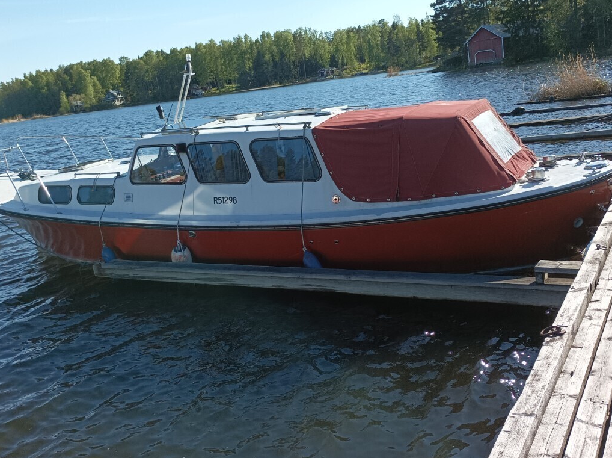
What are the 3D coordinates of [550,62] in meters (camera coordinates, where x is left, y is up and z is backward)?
(-24.94, 17.00, -56.89)

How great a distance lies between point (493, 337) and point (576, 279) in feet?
7.06

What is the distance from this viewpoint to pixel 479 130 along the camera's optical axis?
8.61 metres

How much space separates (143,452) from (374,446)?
2644mm

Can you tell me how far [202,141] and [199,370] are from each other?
3.93 metres

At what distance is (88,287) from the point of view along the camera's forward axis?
1165 cm

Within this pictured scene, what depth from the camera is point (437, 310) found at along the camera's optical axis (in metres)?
8.70

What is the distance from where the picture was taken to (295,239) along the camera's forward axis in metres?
9.31

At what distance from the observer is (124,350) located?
8.91 meters

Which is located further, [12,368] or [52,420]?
[12,368]

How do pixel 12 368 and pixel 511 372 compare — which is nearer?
pixel 511 372

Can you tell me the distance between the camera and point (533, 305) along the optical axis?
7675mm

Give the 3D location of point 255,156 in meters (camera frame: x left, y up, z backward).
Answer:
(0.84, 1.22, -9.40)

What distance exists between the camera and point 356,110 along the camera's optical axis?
10.2m

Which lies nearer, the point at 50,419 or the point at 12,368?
the point at 50,419

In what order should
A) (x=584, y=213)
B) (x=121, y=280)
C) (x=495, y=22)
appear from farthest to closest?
(x=495, y=22) → (x=121, y=280) → (x=584, y=213)

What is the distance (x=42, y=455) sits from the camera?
6684 mm

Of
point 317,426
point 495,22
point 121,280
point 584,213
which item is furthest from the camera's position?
point 495,22

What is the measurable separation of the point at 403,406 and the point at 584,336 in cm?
248

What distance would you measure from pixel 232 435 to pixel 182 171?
5.10 metres

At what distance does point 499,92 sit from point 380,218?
31949 mm

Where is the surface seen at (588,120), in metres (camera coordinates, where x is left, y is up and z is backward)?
(-10.31, 3.98, -20.40)

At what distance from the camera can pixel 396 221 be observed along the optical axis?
27.8 feet
